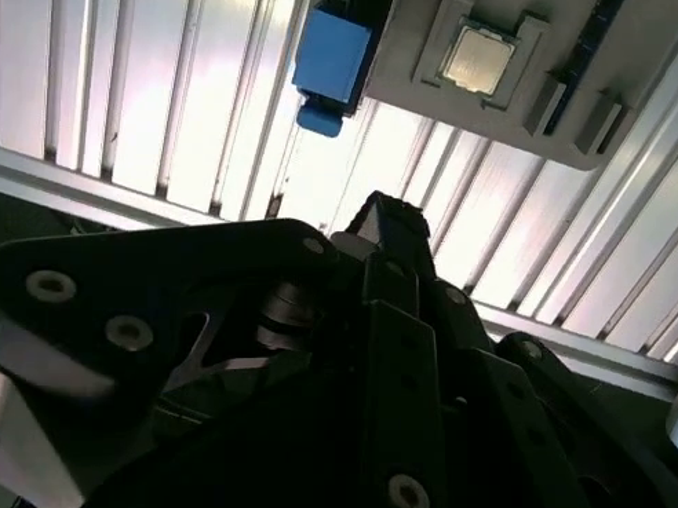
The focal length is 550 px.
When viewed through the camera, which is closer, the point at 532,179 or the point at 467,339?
the point at 467,339

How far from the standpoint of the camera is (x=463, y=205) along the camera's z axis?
38.7cm

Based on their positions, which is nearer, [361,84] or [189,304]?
[189,304]

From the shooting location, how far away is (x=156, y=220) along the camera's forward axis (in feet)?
1.358

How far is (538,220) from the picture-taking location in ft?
1.272

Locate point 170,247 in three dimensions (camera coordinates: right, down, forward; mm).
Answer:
(-28, -1, 93)

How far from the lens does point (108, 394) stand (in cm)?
6.8

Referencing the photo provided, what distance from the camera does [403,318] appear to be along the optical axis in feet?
0.321

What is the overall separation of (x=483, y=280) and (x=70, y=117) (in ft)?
1.038

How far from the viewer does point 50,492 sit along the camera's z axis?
0.070 metres

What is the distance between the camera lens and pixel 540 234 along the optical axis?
393 millimetres

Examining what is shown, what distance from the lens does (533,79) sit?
328 mm

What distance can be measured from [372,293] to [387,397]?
3.1cm

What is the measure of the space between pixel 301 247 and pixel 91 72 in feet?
1.035

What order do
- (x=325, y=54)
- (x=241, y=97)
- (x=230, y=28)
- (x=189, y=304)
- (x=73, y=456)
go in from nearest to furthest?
(x=73, y=456) → (x=189, y=304) → (x=325, y=54) → (x=230, y=28) → (x=241, y=97)

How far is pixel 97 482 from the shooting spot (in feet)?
0.220

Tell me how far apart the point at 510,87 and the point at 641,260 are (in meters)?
0.176

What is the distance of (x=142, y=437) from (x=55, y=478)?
0.011 metres

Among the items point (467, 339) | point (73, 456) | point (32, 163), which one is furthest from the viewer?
point (32, 163)

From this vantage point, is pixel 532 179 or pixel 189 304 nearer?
pixel 189 304

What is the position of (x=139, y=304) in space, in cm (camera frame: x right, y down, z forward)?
(-2.9, 0.7, 7.9)

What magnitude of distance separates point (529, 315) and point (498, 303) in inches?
1.10

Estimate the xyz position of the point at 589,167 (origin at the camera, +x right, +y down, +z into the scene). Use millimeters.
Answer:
(165, -57, 356)
